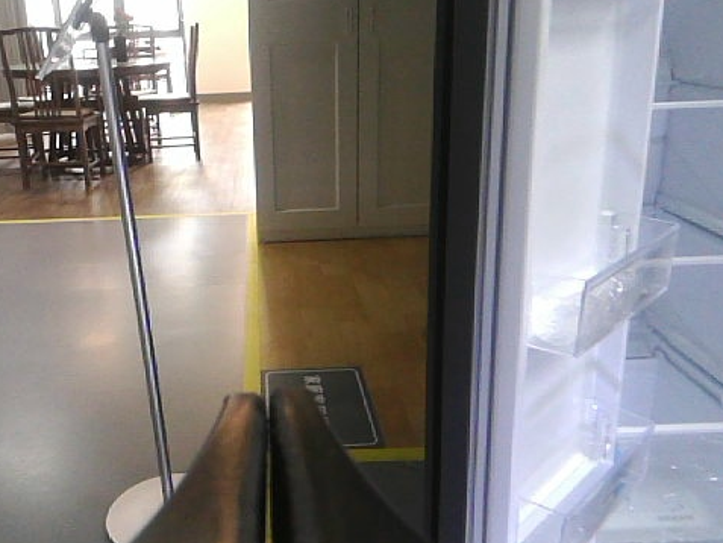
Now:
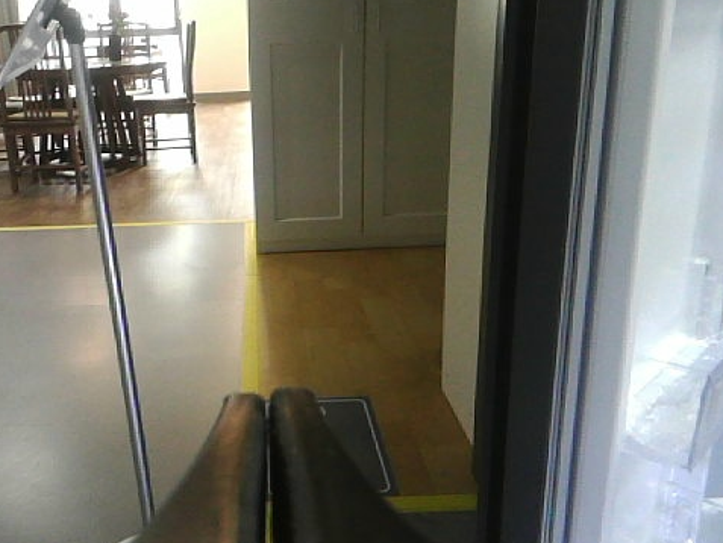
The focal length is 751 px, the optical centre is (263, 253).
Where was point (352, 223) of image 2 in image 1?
[348, 214]
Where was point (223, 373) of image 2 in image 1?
[226, 348]
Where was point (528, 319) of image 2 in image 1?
[456, 248]
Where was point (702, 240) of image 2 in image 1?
[608, 197]
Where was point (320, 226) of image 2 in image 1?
[317, 217]
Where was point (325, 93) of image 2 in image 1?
[321, 90]
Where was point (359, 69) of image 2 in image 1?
[354, 67]
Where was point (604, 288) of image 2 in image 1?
[509, 222]
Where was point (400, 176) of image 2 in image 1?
[393, 169]
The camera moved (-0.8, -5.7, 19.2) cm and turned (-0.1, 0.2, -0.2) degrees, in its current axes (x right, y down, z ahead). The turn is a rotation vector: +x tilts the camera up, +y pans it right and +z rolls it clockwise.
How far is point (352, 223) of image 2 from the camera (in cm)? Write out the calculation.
Match in image 1: (348, 214)
Lens distortion: small
Without the rotation = (348, 214) rotated by (0.1, -0.2, 0.2) degrees = (345, 213)
Parallax in y = 213 − 223 = -10 px
Pixels from centre = 213 − 253 = -40 px
Depth = (focal length × move down − pixels from centre × move ahead) / parallax = (751 × (-5.7) − (-40) × 19.2) / (-10) = (-4280.7 − (-768)) / (-10) = -3512.7 / (-10) = 351.3 cm
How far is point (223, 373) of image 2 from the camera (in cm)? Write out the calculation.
Match in image 1: (226, 348)
Lens distortion: small
Without the rotation = (226, 348) rotated by (0.1, -0.2, 0.2) degrees = (223, 347)
Parallax in y = 347 − 373 = -26 px
Pixels from centre = 347 − 253 = 94 px
Depth = (focal length × move down − pixels from centre × move ahead) / parallax = (751 × (-5.7) − 94 × 19.2) / (-26) = (-4280.7 − 1804.8) / (-26) = -6085.5 / (-26) = 234.1 cm
